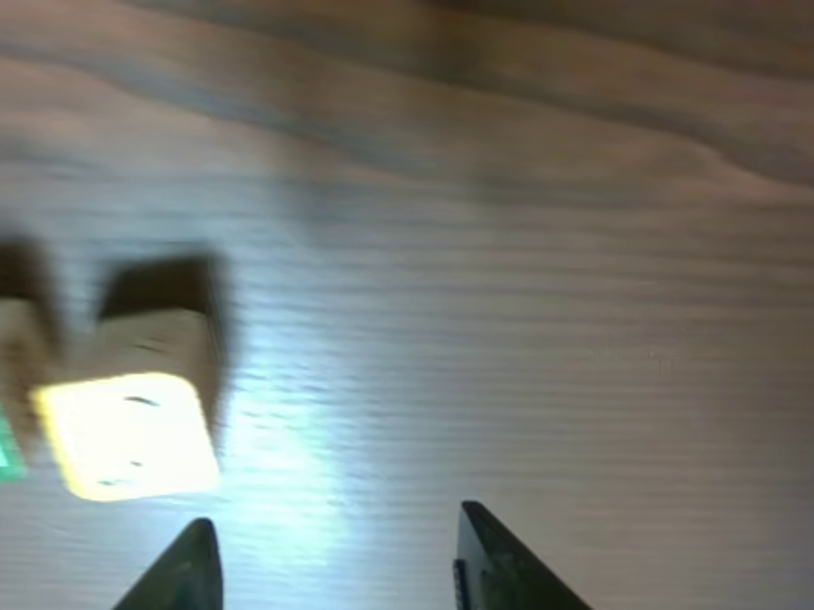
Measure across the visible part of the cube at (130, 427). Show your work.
Real size ≈ 4.1 cm
Opposite edges: (118, 319), (139, 498)
Apparent size = sqrt((139 - 118)^2 + (498 - 319)^2) = 180 px
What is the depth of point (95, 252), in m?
0.141
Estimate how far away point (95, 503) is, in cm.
17.5
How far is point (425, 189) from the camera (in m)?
0.137
